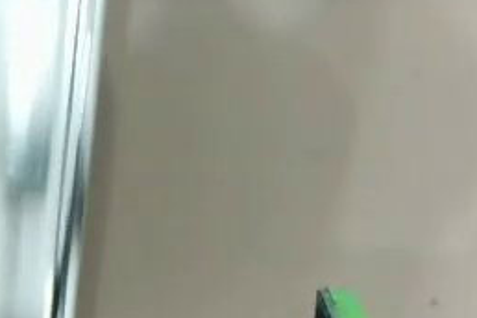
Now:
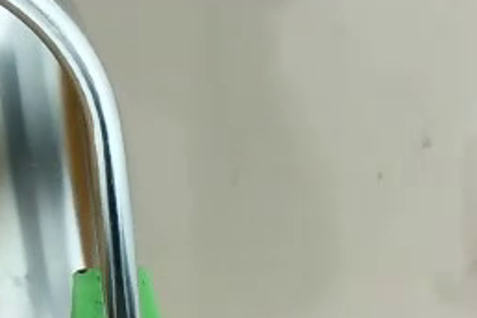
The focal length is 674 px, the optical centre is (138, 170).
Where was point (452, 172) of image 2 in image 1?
out of view
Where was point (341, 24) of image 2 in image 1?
[414, 65]
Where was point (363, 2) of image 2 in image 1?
[452, 36]
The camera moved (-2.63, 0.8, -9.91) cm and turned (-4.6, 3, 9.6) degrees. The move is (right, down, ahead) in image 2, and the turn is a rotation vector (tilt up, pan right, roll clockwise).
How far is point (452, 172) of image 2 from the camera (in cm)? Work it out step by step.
In image 1: out of view, so can't triangulate
Depth by eye ≈ 29.9 cm
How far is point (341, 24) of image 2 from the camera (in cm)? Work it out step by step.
In image 1: (414, 65)
Lens distortion: too large to triangulate
Depth by eye ≈ 26.8 cm
